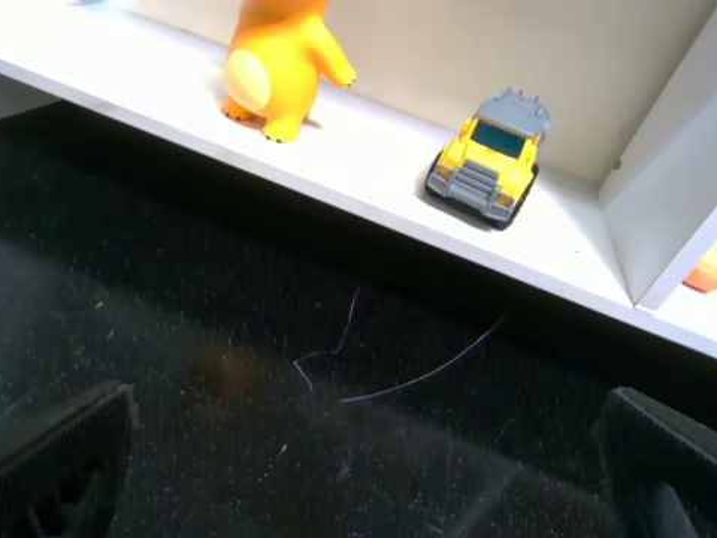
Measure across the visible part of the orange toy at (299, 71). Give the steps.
Physical size ~ 8.6 cm
Edge pixels: (224, 71), (354, 71)
Apparent size = 354 - 224 = 130 px
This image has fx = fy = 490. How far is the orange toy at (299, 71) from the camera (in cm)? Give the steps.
Distance from the camera = focal length * physical size / apparent size = 490 * 8.6 / 130 = 32.4 cm
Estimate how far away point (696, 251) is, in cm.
26.2
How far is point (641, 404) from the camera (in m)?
0.09
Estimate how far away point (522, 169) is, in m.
0.29
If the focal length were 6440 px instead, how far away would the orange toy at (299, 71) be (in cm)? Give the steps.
Distance from the camera = focal length * physical size / apparent size = 6440 * 8.6 / 130 = 426.0 cm
